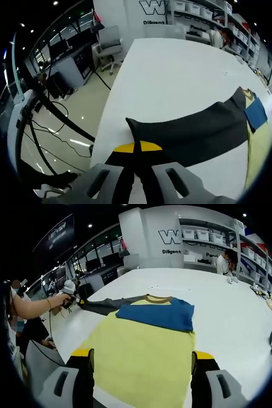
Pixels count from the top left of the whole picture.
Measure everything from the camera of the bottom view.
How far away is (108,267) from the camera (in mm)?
2329

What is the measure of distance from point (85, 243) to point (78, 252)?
863 millimetres

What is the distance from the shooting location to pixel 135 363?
7.98 inches

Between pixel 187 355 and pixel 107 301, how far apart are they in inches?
17.96

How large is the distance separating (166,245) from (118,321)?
2589 millimetres

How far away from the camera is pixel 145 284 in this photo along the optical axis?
2.010 feet

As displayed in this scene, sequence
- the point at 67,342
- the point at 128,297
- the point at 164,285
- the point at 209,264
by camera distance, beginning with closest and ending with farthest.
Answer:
the point at 67,342
the point at 128,297
the point at 164,285
the point at 209,264

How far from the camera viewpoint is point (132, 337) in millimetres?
270

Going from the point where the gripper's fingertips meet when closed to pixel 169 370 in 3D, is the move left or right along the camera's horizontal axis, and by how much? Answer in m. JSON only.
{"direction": "right", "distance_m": 0.056}

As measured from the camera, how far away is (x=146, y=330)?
0.286 m

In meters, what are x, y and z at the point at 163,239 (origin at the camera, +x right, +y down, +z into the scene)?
(0.612, -1.984, 1.871)

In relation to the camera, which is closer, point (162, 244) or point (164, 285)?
point (164, 285)

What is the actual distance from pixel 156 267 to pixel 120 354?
1.146 meters

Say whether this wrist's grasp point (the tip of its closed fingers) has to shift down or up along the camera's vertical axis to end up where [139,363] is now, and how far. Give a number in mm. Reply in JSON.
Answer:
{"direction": "down", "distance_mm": 81}

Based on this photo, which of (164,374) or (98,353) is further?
(98,353)

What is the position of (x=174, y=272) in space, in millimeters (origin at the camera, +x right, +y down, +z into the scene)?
(316, -362, 764)

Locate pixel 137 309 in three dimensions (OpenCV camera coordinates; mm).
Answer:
(-15, -3, 377)

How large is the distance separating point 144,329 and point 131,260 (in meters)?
2.333

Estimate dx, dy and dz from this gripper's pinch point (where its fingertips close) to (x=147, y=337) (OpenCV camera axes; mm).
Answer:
(8, 27, 136)

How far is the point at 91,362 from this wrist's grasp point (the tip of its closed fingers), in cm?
8.4

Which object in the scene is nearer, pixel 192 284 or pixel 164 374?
pixel 164 374

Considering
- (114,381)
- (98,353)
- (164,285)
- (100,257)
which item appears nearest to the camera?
(114,381)

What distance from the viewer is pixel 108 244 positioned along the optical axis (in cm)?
281.0

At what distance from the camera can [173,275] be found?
70.0 centimetres

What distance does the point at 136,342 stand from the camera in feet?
0.843

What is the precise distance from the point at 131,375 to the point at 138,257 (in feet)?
8.004

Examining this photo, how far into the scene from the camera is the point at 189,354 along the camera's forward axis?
19.0cm
